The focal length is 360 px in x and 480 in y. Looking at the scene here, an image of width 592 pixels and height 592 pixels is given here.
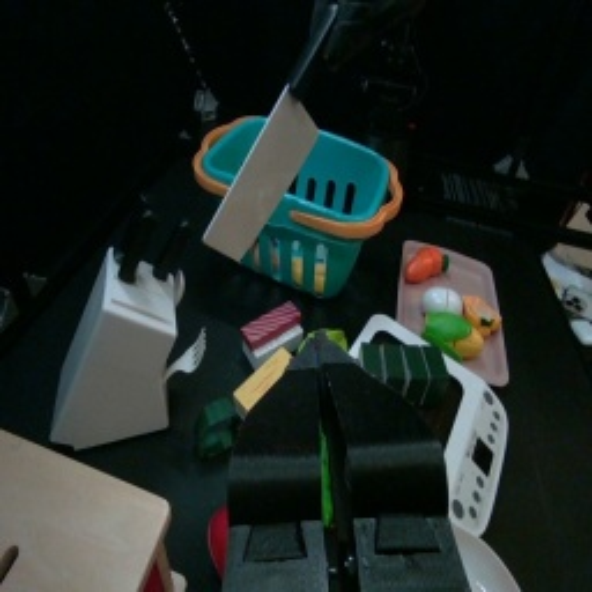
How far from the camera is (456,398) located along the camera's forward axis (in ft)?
1.280

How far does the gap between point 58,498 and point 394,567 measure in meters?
0.212

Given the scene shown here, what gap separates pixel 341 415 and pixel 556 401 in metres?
0.505

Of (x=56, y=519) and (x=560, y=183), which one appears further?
(x=560, y=183)

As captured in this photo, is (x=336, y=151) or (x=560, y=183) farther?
(x=560, y=183)

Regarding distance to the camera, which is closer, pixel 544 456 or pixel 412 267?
pixel 544 456

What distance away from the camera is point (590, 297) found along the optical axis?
34.78 inches

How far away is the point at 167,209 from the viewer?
0.614 meters

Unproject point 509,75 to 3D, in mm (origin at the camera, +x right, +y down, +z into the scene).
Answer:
(477, -364, 773)

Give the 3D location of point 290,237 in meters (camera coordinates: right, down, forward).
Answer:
(0.000, -0.058, 0.450)

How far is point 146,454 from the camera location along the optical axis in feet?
1.160

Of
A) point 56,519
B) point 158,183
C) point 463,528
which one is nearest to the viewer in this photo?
point 56,519

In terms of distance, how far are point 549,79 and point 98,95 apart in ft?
2.882

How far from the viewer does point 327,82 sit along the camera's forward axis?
0.818m

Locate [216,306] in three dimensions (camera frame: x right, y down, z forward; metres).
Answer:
(-0.100, 0.008, 0.487)

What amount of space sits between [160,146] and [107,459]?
20.24 inches

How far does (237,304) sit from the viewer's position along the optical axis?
1.624ft

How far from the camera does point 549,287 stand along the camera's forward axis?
615 mm

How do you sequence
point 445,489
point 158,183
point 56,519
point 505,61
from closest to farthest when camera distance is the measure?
point 445,489 < point 56,519 < point 158,183 < point 505,61

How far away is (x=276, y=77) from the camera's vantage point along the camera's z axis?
0.829m

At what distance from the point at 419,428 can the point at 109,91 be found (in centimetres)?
62.7

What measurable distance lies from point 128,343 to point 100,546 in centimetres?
13.7

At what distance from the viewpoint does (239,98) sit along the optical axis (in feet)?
2.827
